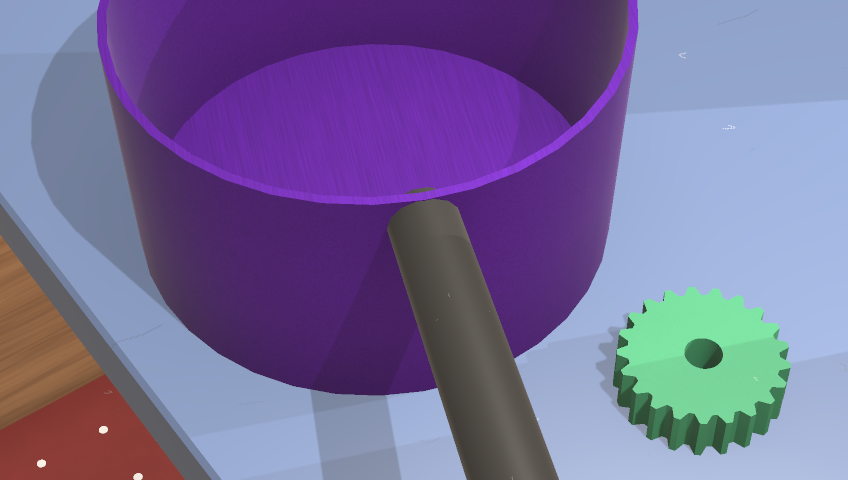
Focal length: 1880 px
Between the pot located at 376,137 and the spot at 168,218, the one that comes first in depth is the spot at 168,218.
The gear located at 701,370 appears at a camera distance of 23.3 in.
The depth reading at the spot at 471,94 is 27.3 in.
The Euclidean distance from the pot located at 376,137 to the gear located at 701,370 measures 6.2 in.
